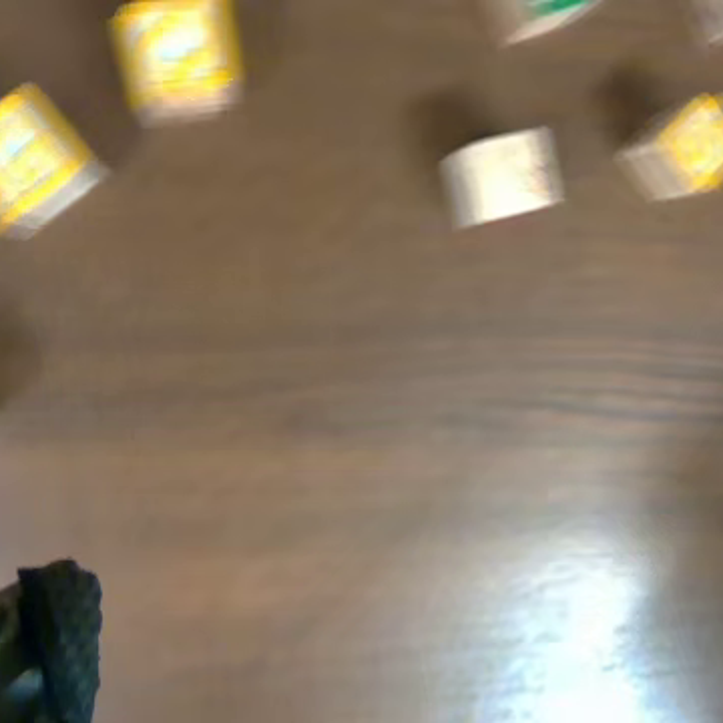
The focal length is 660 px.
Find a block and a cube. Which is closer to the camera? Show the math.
Block: at (171, 33), depth ≈ 22.2 cm
Cube: at (503, 179), depth ≈ 25.9 cm
Compare the depths: 22.2 < 25.9
Closer: block
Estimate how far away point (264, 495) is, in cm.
27.6
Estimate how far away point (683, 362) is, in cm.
32.5
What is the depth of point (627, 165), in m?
0.306
